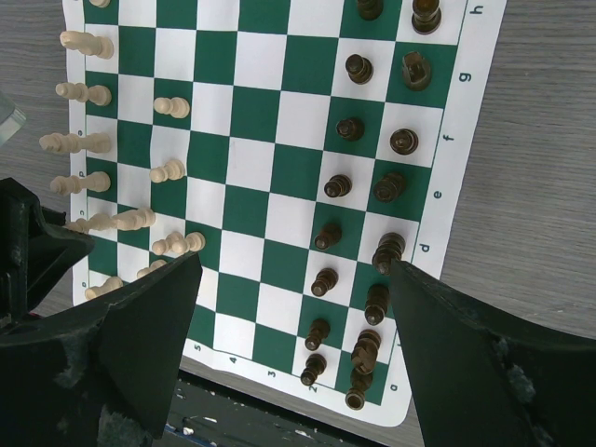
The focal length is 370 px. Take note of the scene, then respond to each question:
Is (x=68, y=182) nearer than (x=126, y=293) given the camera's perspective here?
No

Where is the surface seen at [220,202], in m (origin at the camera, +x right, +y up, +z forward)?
(-0.063, 0.016, 0.292)

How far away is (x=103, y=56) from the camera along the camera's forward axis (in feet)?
0.97

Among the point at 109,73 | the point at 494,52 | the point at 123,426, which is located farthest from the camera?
the point at 109,73

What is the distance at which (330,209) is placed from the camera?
0.864 feet

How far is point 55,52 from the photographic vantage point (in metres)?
0.32

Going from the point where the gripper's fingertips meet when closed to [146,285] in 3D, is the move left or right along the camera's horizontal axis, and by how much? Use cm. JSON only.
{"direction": "left", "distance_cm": 4.2}

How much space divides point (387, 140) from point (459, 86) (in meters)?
0.05

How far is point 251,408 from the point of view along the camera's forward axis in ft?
1.07

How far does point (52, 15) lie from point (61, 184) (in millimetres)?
155

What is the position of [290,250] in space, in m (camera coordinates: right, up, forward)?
(-0.007, -0.021, 0.280)

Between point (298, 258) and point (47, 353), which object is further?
point (298, 258)

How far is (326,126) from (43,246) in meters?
0.21

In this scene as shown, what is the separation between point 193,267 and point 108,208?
0.23 meters

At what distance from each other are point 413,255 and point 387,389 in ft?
0.36

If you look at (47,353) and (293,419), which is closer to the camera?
(47,353)

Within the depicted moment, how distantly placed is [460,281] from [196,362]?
24.1 centimetres

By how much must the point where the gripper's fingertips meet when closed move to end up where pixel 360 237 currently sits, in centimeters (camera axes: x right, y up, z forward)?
(4.6, 0.8, 11.0)

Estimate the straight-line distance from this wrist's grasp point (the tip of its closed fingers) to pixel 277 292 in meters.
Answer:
0.15

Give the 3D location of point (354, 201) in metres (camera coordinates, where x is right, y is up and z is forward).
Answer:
(0.039, 0.015, 0.256)

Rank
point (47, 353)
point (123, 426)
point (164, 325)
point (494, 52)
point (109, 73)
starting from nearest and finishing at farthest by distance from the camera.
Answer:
1. point (47, 353)
2. point (123, 426)
3. point (164, 325)
4. point (494, 52)
5. point (109, 73)

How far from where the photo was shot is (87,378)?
0.07m

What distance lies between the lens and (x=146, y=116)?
0.985 ft

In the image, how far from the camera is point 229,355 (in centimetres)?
31.9

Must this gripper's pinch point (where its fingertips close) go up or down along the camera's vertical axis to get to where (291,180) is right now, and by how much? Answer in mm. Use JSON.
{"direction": "up", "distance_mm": 49}

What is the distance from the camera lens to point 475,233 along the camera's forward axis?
0.772 ft

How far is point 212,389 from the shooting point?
338 mm
